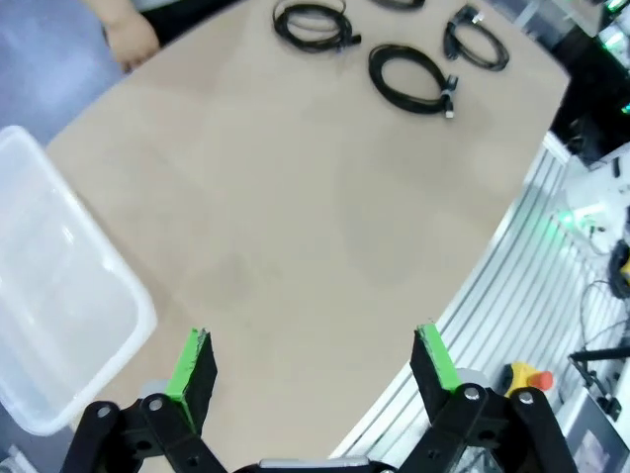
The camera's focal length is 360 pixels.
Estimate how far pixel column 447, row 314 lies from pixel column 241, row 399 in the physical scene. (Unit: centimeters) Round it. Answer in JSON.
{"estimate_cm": 40}
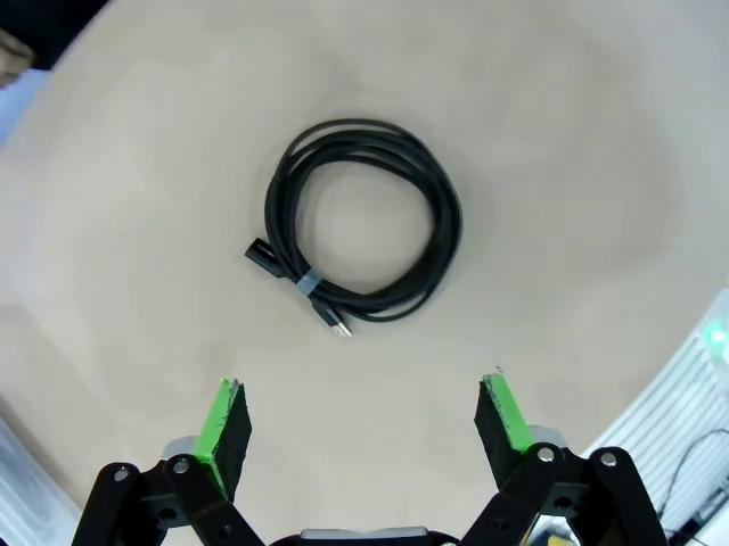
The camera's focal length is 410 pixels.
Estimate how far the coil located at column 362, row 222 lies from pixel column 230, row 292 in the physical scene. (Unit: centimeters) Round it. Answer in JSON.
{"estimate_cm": 11}
